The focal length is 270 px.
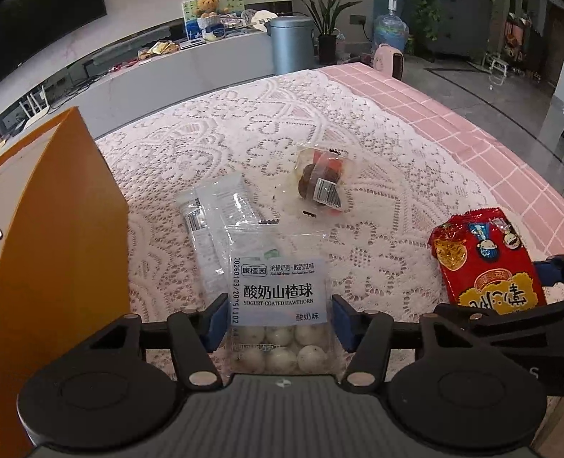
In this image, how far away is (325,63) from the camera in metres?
1.62

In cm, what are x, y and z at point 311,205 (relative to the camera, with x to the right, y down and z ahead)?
(2.4, -2.0, 22.1)

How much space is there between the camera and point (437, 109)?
0.34 m

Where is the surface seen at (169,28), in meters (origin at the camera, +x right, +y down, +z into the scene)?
(-0.718, -1.294, 1.261)

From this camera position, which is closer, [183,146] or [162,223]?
[162,223]

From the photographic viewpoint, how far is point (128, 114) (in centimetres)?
126.9

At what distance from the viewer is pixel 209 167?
0.870 ft

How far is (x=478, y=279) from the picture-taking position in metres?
0.14

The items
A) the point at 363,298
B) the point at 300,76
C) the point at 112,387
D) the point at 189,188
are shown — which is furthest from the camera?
the point at 300,76

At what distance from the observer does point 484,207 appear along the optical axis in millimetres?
213

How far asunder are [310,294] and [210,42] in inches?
61.86

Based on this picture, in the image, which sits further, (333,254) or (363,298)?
(333,254)

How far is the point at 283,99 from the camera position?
358 mm

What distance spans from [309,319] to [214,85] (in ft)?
5.27

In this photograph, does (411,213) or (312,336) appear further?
(411,213)

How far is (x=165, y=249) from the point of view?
0.668 ft

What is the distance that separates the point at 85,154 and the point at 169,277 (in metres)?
0.12

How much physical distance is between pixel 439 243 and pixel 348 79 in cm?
36.9

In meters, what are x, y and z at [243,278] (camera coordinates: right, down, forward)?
(-0.022, 0.028, 0.150)

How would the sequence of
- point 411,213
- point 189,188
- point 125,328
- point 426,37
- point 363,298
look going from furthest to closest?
point 426,37
point 189,188
point 411,213
point 363,298
point 125,328

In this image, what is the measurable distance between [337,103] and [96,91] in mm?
1433

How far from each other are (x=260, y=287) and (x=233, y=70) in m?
1.59

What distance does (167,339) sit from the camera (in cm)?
8.7
